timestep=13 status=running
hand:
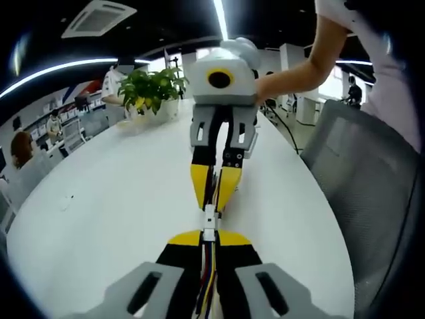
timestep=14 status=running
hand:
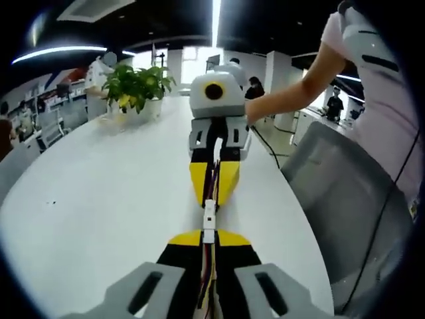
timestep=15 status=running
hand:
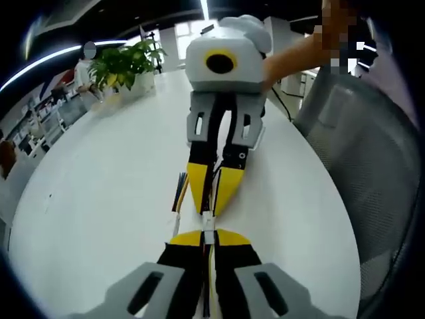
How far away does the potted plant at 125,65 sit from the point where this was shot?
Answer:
400 mm
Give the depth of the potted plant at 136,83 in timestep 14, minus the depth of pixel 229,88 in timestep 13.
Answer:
361 mm
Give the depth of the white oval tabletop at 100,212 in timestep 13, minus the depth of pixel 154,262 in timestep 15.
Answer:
97 mm
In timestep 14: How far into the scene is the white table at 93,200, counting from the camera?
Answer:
218 mm
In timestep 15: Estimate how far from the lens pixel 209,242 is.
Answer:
110 mm
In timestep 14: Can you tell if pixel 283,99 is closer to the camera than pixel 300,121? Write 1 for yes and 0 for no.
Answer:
1
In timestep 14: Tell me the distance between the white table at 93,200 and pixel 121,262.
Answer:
167 mm
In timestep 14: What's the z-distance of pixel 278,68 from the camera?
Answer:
3827 mm
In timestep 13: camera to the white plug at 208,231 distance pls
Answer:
112 mm
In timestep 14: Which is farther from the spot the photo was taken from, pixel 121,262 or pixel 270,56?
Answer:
pixel 270,56
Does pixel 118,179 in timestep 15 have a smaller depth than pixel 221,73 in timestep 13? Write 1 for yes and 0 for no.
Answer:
0
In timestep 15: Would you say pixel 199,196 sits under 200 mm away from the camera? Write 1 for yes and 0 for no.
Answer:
1
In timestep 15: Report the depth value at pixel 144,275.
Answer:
43 mm
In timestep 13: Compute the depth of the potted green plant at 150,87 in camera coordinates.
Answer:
551 mm
